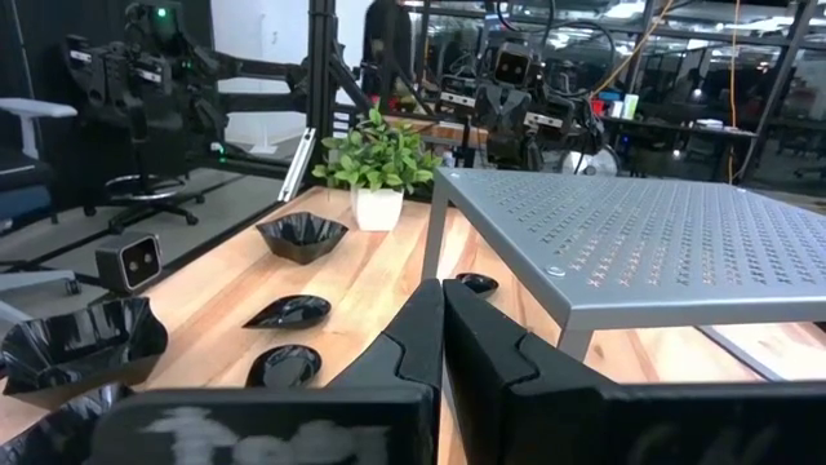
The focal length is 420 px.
> If I add a logo on one half, which half makes it overlap the part of the perforated grey metal stand at pixel (x=635, y=252), left or right? Answer in JSON.
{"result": "right"}
> Someone facing the camera is told to glance toward the glossy black teardrop dish at pixel (x=288, y=366). With 12 o'clock straight ahead, should they glance nearer 3 o'clock or 9 o'clock? Answer in JSON.
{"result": "3 o'clock"}
